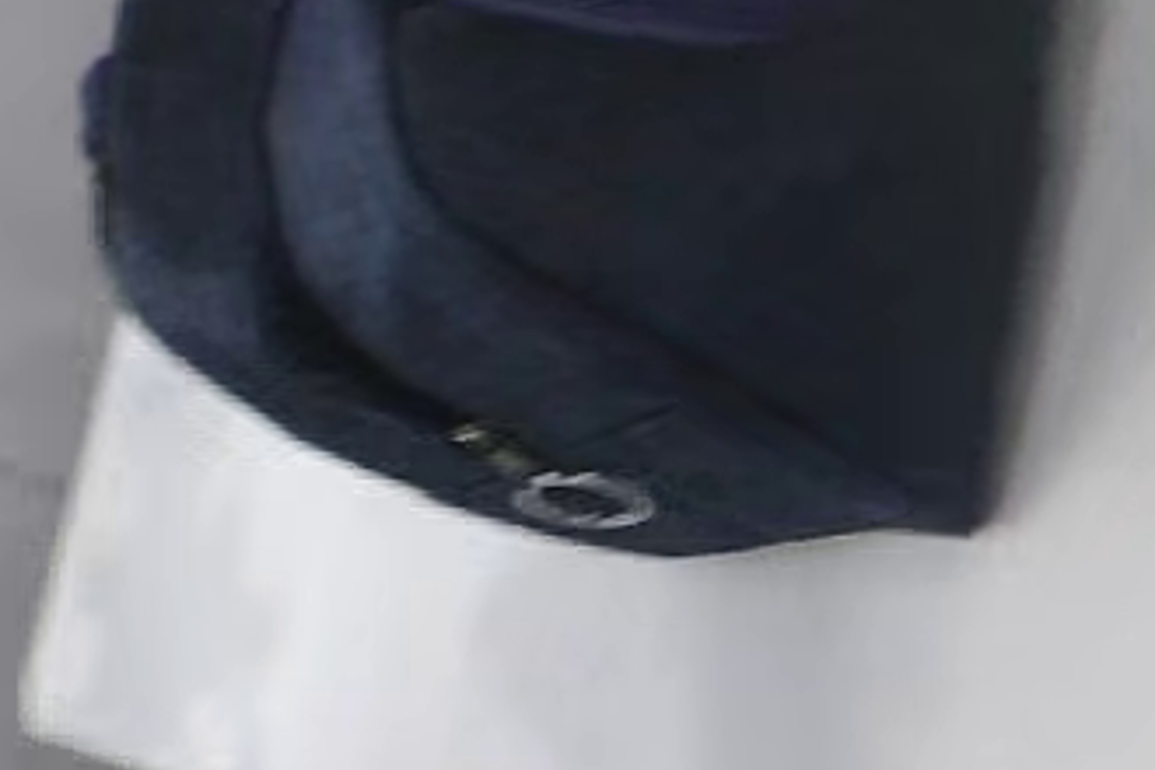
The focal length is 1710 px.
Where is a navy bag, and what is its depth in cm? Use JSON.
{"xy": [568, 148], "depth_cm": 34.3}
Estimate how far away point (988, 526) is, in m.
0.413
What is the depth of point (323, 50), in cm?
34.5
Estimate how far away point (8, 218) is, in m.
1.210
